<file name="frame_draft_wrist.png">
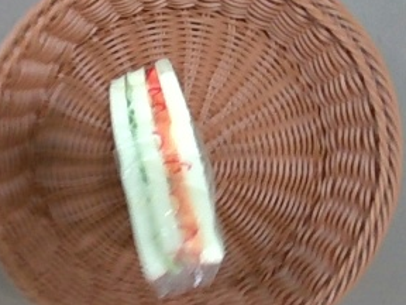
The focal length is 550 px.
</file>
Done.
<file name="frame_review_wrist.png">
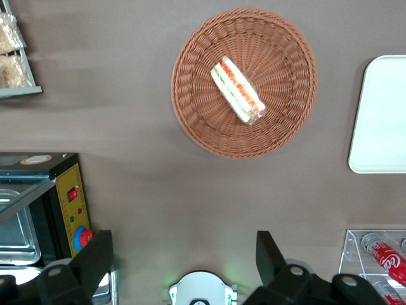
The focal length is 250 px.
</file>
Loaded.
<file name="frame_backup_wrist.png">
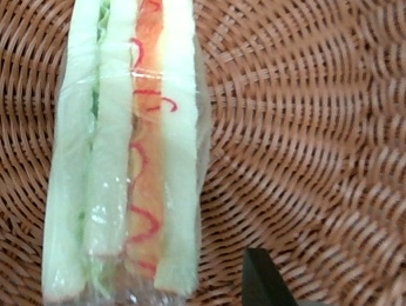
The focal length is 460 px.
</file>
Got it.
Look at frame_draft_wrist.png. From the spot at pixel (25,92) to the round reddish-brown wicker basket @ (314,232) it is 23.7 centimeters.
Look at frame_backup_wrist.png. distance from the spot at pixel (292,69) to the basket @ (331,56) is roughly 2.1 centimeters
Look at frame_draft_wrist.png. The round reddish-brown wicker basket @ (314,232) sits 42.8 centimeters from the camera.
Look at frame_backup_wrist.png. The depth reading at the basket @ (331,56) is 23.6 centimeters.
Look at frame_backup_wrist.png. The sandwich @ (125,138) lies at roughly 14.7 centimeters from the camera.
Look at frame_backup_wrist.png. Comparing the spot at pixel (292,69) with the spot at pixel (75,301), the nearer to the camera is the spot at pixel (75,301).
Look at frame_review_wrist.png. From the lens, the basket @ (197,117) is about 55.3 centimeters away.
